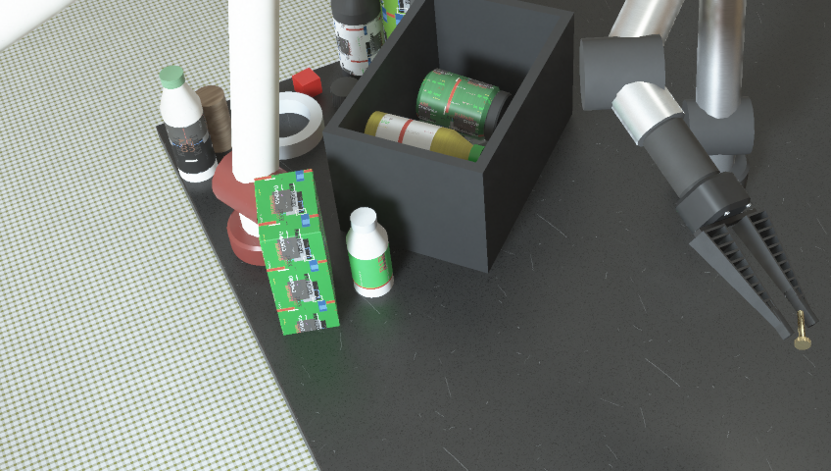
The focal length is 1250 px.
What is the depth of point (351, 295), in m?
1.493
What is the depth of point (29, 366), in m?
2.311
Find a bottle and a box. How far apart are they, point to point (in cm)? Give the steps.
Bottle: pixel (368, 254), depth: about 143.1 cm
Box: pixel (296, 251), depth: about 135.8 cm
Gap across the image: about 7.6 cm
Depth gap = 143.1 - 135.8 = 7.3 cm
Total distance = sqrt(gap across the image^2 + depth gap^2) = sqrt(7.6^2 + 7.3^2) = 10.5 cm
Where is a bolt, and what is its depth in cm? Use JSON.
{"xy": [802, 340], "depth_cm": 110.7}
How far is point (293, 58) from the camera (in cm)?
285.1
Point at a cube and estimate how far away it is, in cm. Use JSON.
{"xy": [307, 82], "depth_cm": 171.7}
